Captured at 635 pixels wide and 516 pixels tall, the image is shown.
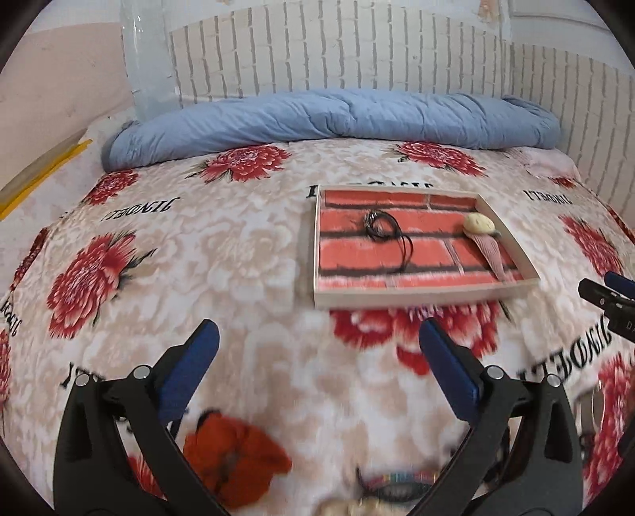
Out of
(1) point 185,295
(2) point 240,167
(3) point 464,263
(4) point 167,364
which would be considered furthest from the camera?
(2) point 240,167

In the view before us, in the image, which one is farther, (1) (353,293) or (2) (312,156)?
(2) (312,156)

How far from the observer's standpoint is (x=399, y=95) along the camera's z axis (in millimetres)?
756

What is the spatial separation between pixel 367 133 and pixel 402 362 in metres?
0.713

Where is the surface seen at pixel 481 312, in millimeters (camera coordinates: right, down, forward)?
(211, 76, 258)

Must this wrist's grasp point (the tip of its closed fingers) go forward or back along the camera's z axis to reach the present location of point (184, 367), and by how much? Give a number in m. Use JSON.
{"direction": "back", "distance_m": 0.054}

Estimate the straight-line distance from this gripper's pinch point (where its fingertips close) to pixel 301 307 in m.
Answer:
0.152

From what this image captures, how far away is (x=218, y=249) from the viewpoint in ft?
1.172

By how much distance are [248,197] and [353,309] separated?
322 mm

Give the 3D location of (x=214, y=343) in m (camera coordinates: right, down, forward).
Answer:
(-0.050, 0.044, 0.107)

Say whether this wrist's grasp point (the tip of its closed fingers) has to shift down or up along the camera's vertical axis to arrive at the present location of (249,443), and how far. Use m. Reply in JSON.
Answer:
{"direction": "down", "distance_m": 0.115}

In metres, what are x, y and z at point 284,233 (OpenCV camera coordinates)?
(-0.052, -0.029, 0.382)

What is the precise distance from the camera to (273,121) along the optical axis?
69.5cm

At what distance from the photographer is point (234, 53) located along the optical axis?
816mm

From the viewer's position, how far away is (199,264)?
1.099ft

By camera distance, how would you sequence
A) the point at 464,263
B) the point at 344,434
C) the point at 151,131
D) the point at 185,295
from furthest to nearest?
the point at 151,131, the point at 464,263, the point at 185,295, the point at 344,434

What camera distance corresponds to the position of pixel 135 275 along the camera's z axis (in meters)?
0.316

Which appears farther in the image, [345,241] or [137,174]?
[137,174]

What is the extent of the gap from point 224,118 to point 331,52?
0.620 meters

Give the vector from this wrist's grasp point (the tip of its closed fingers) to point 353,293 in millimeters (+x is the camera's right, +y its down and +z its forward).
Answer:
(38, 7, 119)

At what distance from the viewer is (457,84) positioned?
912 millimetres

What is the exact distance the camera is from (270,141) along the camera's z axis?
28.71 inches

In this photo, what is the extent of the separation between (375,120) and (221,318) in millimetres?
731

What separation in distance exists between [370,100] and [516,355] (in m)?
0.844

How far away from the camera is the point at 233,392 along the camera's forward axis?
202 mm

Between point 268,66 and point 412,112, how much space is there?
699mm

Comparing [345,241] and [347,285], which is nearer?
[347,285]
